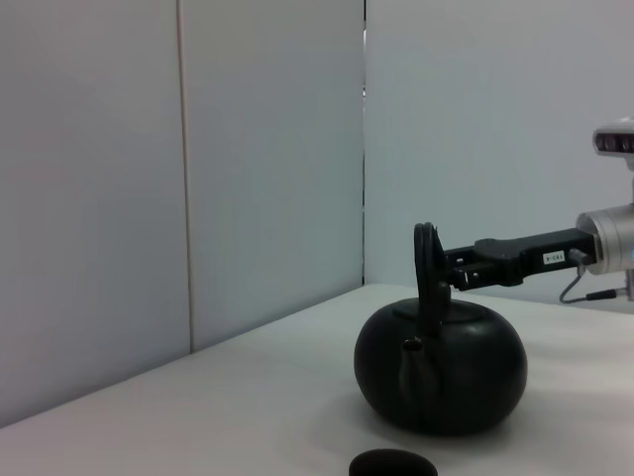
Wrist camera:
Prompt: Find the difference in distance from the camera, pixel column 545, row 323 versus the teapot at column 441, row 372. Answer in centimeters.
Response: 32.5 cm behind.

Prompt: Pixel column 166, row 451 is how far from the camera (centimeters)?
Response: 43.5 cm, roughly.

Prompt: please estimate depth for the handle at column 428, row 264
Answer in centimeters.
Response: Approximately 44.0 cm.

Prompt: What's the 3D distance the teapot at column 441, row 372 to the handle at column 428, row 264 (centimeters)?
Response: 7.7 cm

Prompt: is pixel column 448, row 396 nearer to camera compared to pixel column 481, row 89
(Y/N)
Response: Y

Prompt: Range to pixel column 259, row 375 (centimeters)?
Response: 58.2 cm.

